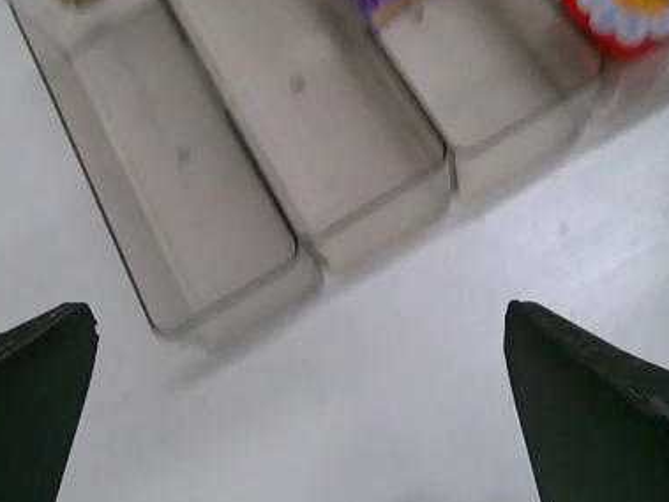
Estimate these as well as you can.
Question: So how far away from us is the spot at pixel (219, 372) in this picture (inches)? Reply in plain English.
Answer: The spot at pixel (219, 372) lies at roughly 14.3 in from the camera.

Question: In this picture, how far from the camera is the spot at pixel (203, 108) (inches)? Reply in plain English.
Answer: The spot at pixel (203, 108) is at a depth of 16.0 in.

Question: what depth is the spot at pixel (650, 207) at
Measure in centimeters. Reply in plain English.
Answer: Looking through the camera, the spot at pixel (650, 207) is about 34.3 cm away.

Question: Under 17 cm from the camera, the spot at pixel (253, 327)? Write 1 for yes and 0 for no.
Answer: 0

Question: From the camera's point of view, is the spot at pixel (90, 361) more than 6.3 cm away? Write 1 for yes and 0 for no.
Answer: 1

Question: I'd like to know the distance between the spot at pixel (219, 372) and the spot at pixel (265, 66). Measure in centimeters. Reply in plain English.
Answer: The actual distance between the spot at pixel (219, 372) and the spot at pixel (265, 66) is close to 17.9 cm.

